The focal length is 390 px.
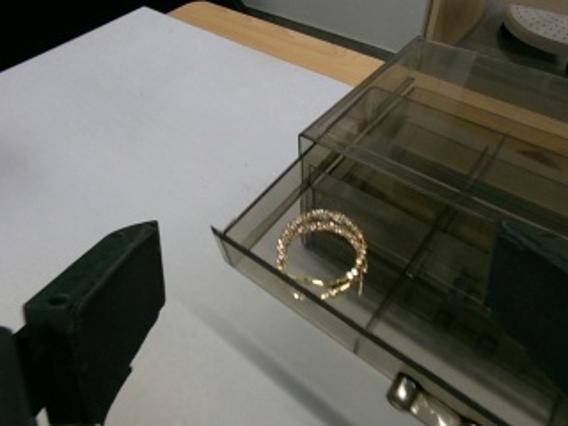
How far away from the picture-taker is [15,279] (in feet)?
0.908

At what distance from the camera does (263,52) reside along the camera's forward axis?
18.91 inches

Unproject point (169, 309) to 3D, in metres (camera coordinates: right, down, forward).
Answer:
(-0.075, 0.064, 0.254)

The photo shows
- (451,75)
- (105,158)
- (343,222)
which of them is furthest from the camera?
(105,158)

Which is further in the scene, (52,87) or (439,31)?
(439,31)

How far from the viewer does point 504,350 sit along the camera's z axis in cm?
21.1

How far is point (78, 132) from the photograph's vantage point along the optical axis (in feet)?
1.252

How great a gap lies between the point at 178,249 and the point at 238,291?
0.060m

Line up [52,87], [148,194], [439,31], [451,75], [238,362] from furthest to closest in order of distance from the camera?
[439,31] > [52,87] > [148,194] > [451,75] > [238,362]

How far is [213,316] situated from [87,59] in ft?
1.293

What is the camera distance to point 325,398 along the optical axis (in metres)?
0.214

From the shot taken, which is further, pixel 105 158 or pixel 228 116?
pixel 228 116

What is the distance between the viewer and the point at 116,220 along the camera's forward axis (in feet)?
1.002

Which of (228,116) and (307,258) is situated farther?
(228,116)

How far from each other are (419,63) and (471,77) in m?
0.035

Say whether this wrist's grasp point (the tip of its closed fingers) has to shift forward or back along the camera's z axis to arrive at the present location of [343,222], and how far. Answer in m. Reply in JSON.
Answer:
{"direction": "forward", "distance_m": 0.090}

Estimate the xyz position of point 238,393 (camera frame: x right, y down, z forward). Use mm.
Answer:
(-26, 103, 219)

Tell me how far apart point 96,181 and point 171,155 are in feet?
0.221

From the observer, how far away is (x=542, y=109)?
23.4cm

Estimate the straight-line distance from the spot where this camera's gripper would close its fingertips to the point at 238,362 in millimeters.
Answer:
147

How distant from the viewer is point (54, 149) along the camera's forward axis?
1.203ft

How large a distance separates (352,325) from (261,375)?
10.4cm

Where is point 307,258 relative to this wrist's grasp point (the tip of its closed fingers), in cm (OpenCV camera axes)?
(0.7, 2.4, 16.1)

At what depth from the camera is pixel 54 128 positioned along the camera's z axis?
1.274 ft

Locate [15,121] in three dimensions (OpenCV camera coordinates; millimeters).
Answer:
(-279, -95, 400)

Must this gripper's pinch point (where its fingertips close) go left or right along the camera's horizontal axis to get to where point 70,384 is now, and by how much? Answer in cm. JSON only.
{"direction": "left", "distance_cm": 4.5}

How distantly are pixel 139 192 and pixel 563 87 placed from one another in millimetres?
313
